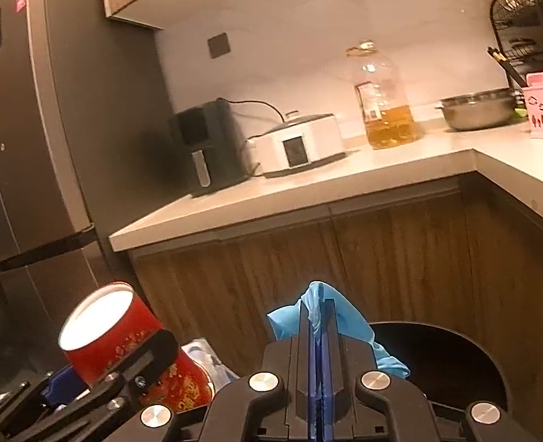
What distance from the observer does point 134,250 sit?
97.0cm

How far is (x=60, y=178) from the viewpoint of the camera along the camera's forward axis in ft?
2.709

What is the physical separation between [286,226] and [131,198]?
57.4 cm

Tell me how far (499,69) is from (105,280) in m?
1.483

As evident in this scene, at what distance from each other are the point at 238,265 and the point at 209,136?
0.494 meters

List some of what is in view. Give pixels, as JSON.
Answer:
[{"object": "blue glove", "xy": [346, 316]}]

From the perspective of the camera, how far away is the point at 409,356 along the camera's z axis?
0.305 metres

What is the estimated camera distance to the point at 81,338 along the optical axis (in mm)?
147

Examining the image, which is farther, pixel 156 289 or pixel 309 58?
pixel 309 58

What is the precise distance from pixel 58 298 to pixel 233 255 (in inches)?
24.74

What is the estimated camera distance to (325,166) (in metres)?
0.947

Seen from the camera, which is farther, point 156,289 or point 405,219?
point 156,289

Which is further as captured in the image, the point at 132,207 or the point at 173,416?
the point at 132,207

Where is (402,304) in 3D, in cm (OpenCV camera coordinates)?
(31.2, 20.1, 78.7)

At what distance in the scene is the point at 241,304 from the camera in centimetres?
91.4

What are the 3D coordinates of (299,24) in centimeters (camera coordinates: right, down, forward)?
(8.4, -73.6, 116.7)

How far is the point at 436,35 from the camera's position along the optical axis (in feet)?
3.398

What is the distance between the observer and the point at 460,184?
2.189 feet
